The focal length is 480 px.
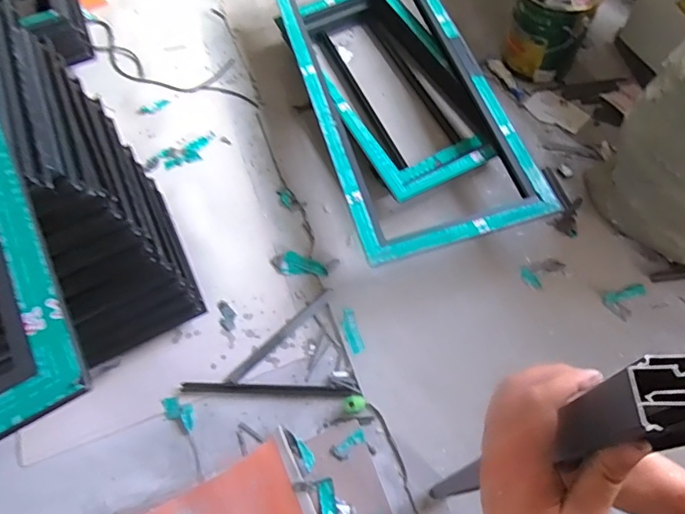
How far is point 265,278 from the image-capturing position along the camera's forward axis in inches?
61.24

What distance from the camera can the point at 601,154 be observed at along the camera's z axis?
1708 mm

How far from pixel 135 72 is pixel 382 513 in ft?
6.074

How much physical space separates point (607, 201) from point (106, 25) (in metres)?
2.130

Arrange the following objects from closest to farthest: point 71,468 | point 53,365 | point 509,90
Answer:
point 53,365 < point 71,468 < point 509,90

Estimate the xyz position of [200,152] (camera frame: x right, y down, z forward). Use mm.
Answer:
(-521, -387, 1815)

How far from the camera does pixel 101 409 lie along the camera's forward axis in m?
1.398

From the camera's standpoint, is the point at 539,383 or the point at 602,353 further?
the point at 602,353

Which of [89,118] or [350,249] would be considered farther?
[350,249]

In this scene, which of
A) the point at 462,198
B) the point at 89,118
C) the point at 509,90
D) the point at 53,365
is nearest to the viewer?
the point at 53,365

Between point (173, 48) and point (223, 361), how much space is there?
55.07 inches

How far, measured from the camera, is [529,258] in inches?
59.94

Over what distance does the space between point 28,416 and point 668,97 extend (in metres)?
1.425

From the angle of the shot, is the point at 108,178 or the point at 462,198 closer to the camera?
the point at 108,178

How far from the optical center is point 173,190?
5.625 feet

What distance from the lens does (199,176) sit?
1.750 m

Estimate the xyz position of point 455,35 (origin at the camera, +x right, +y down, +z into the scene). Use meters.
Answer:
(0.411, -0.804, 1.739)

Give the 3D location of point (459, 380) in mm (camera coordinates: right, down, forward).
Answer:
(364, 385, 1488)

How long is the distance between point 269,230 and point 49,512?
0.977 meters

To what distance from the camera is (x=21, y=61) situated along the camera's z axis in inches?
39.89

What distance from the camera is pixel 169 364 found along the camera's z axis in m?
1.452

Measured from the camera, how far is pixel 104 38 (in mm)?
2087

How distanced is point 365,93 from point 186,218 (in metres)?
0.827
